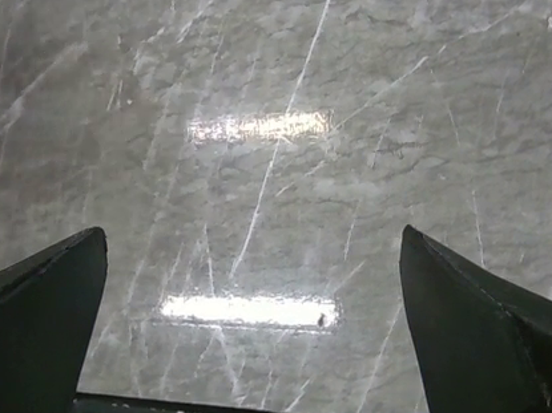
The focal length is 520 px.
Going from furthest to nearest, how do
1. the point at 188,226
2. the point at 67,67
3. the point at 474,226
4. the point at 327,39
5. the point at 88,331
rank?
the point at 67,67, the point at 188,226, the point at 327,39, the point at 474,226, the point at 88,331

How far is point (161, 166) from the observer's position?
1.439 ft

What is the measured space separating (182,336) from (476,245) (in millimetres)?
243

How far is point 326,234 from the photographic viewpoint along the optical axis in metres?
0.400

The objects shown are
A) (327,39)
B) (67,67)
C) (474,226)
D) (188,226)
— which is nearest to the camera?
(474,226)

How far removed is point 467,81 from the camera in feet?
1.200

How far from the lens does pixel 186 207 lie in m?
0.433

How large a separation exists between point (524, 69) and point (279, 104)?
0.578 ft

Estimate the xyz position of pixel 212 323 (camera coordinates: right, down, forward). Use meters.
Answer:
(-0.052, 0.095, 0.430)

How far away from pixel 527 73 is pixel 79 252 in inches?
13.05

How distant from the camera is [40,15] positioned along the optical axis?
47.1cm

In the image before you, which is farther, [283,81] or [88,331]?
[283,81]

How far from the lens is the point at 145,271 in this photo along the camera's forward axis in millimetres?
447

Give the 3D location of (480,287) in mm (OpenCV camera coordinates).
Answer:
(39, 15, 100)

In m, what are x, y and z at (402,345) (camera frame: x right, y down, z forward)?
(0.092, 0.101, 0.386)

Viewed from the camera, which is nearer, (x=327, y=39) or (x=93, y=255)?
(x=93, y=255)

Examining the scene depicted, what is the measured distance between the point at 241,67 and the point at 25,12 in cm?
22.7

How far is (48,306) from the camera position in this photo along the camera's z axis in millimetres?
112

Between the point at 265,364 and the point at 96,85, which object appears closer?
the point at 265,364

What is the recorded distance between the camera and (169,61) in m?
0.433

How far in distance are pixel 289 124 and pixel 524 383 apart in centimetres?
34.0

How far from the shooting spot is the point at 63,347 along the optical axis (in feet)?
0.395

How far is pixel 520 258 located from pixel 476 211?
0.042 m
